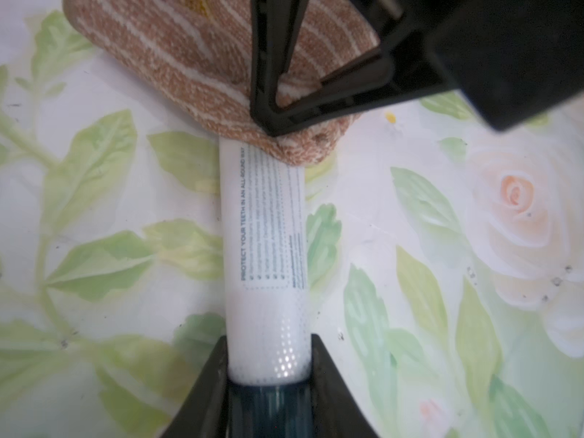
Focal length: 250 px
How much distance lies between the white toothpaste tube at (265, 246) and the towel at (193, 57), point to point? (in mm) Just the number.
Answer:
86
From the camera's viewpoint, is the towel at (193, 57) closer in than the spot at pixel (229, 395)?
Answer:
no
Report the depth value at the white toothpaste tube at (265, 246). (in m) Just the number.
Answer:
0.090
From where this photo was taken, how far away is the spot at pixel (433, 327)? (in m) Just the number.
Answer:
0.125
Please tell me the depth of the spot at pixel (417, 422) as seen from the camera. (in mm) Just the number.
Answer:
109
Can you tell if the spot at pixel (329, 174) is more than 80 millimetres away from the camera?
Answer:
yes
